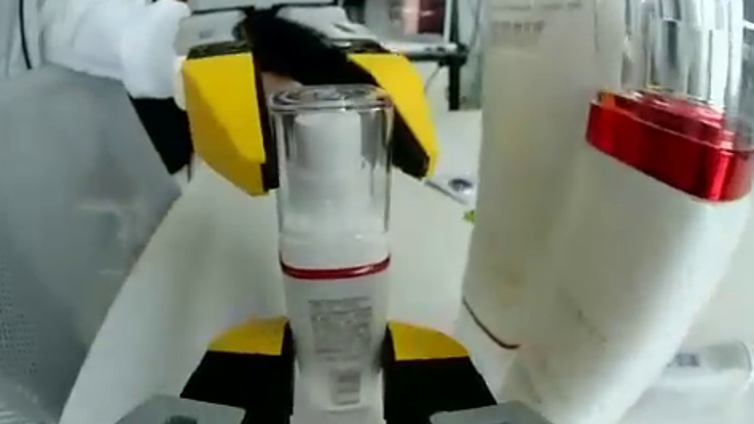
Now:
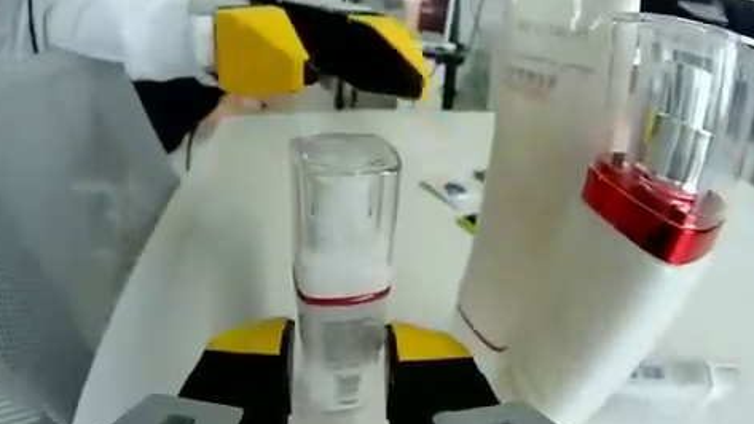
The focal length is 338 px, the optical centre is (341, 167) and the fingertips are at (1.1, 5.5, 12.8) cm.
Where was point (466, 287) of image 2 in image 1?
[469, 280]
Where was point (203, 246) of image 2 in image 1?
[201, 253]
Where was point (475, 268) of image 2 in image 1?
[477, 256]
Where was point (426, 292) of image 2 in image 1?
[430, 292]
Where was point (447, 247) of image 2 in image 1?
[453, 243]
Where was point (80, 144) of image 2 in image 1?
[77, 158]
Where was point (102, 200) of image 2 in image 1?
[103, 214]
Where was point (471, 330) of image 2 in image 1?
[479, 328]
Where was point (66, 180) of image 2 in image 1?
[62, 193]
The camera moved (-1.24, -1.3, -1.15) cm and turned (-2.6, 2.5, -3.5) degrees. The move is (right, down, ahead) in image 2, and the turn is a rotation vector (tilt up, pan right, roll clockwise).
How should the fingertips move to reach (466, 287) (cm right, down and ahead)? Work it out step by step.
In image 1: (469, 280)
Lens distortion: too large to triangulate
Depth by eye ≈ 14.2 cm
Right of the camera ≈ 5.8 cm
Down from the camera ≈ 5.6 cm
From the fingertips = (right, down, depth) - fingertips = (5.8, 5.6, 14.2) - (1.1, 5.5, 12.8) = (4.7, 0.1, 1.4) cm
Between the fingers? maybe
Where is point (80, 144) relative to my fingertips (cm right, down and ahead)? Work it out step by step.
In image 1: (77, 158)
Lens distortion: too large to triangulate
Depth by eye ≈ 22.7 cm
Right of the camera ≈ -22.6 cm
Down from the camera ≈ -2.0 cm
From the fingertips = (right, down, depth) - fingertips = (-22.6, -2.0, 22.7) - (1.1, 5.5, 12.8) = (-23.7, -7.5, 9.9) cm
Between the fingers? no
